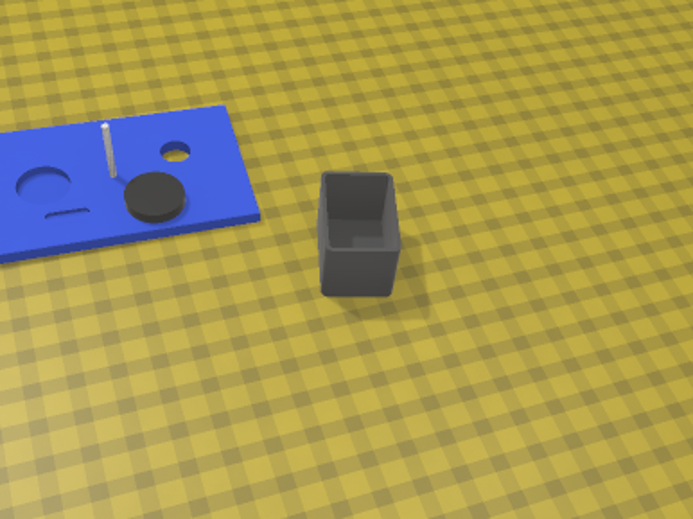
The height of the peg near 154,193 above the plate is 0.8 cm.
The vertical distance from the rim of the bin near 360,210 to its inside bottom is 4.6 cm.
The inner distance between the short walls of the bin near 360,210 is 6.4 cm.
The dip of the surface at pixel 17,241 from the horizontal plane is 1°.
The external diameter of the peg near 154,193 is 4.1 cm.
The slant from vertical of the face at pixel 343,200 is 0°.
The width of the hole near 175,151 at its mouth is 2.2 cm.
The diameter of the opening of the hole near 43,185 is 3.6 cm.
